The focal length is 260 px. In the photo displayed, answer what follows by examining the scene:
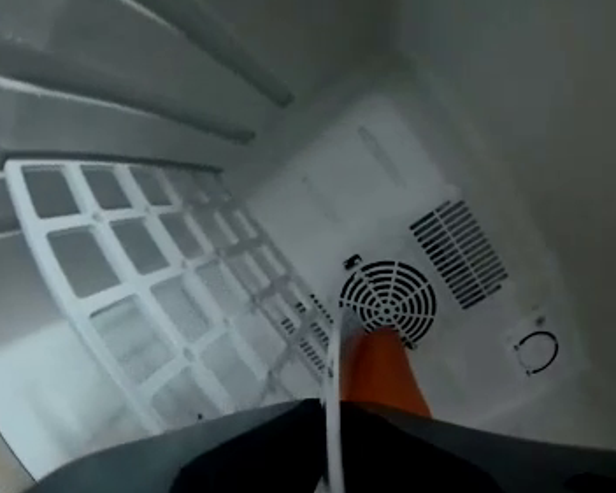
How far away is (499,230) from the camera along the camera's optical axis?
0.19 m

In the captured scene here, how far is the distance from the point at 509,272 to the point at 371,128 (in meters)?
0.17

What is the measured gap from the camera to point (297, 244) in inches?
9.09

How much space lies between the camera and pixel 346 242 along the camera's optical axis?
8.66 inches

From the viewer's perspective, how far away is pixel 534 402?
0.612 ft

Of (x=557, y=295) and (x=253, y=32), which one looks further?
(x=557, y=295)

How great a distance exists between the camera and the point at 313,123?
210mm

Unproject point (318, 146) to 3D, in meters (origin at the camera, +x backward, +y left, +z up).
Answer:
(-0.212, -0.008, 0.082)

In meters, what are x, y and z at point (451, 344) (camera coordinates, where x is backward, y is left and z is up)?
(-0.210, -0.130, -0.088)

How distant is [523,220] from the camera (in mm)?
182

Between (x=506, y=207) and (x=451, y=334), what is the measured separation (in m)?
0.12

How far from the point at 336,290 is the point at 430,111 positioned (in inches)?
6.65

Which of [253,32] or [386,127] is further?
[386,127]

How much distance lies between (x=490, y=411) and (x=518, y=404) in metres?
0.03

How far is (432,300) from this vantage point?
0.687 ft

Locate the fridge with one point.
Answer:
(583, 92)

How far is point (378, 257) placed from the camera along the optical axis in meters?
0.21

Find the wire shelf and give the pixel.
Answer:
(139,292)
